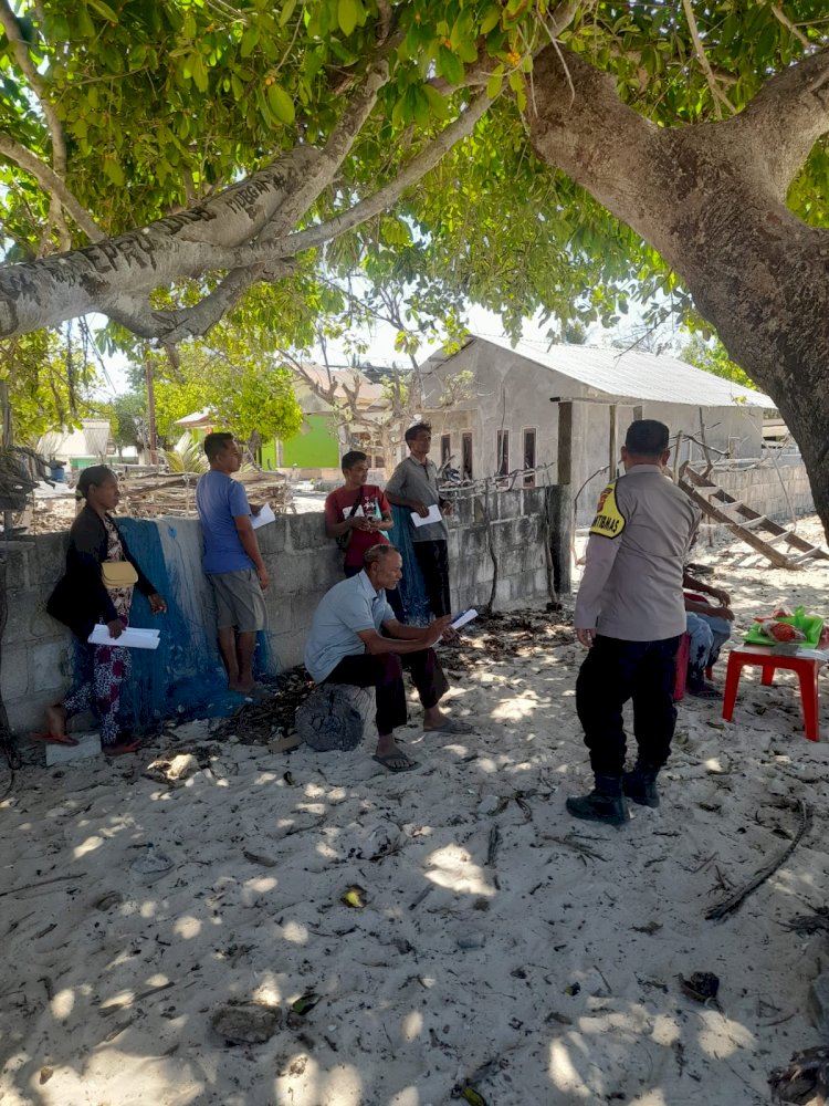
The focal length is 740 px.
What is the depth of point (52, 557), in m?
4.504
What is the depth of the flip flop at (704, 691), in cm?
545.5
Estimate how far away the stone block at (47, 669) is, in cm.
455.1
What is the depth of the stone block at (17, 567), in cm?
434.8
